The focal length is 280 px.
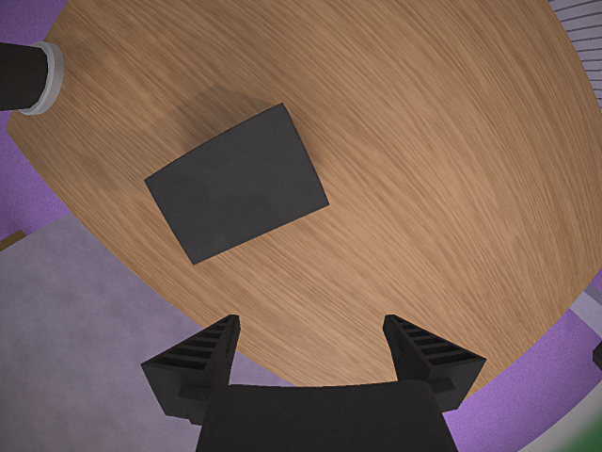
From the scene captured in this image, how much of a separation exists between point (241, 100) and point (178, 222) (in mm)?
124

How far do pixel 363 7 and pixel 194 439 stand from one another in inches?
29.51

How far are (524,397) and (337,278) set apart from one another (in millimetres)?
2468

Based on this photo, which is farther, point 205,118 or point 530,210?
point 530,210

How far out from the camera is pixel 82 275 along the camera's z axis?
20.66 inches

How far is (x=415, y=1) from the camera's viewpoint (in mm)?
195

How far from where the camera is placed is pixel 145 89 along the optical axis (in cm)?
22.3

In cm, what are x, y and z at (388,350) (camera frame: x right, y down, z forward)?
(11.6, 16.5, 33.6)

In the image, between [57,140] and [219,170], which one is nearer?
[219,170]

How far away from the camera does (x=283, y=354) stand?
0.334 metres

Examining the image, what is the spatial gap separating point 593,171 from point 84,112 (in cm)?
66.7

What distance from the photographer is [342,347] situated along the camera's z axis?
0.331 metres

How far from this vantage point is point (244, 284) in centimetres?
29.6

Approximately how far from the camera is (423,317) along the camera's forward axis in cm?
31.8

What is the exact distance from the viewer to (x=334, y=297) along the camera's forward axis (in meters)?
0.303

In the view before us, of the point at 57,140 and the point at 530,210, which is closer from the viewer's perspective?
the point at 57,140

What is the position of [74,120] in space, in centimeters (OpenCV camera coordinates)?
(-25.1, -11.7, 22.7)
